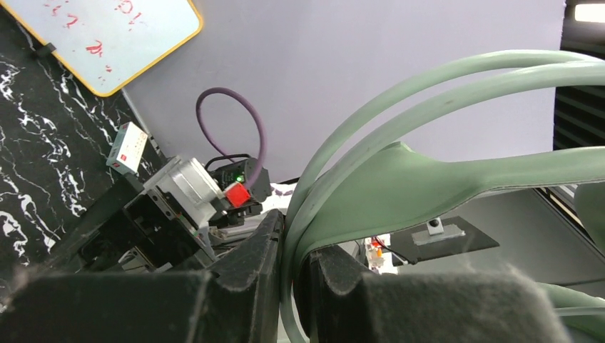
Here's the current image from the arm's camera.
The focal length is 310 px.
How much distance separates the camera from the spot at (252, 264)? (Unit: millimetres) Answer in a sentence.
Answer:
The spot at (252, 264) appears at a camera distance of 79 mm.
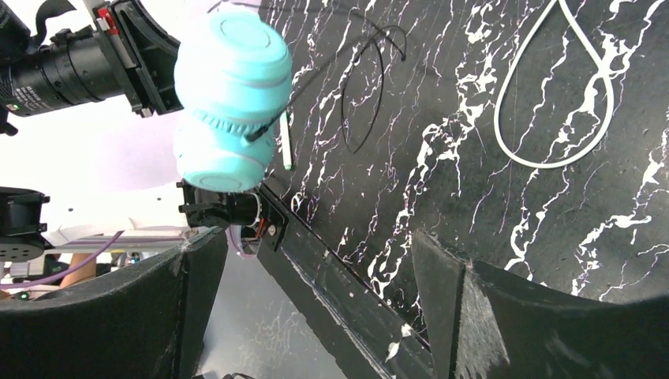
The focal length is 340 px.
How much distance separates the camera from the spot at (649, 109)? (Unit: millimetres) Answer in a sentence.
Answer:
The spot at (649, 109) appears at a camera distance of 250 mm.
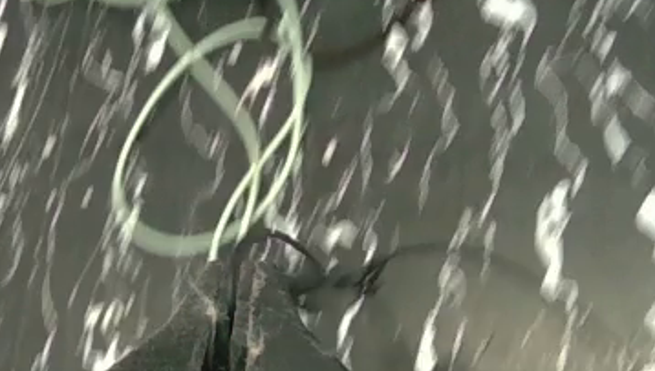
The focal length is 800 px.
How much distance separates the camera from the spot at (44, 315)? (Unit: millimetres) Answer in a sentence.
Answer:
The spot at (44, 315) appears at a camera distance of 465 mm.
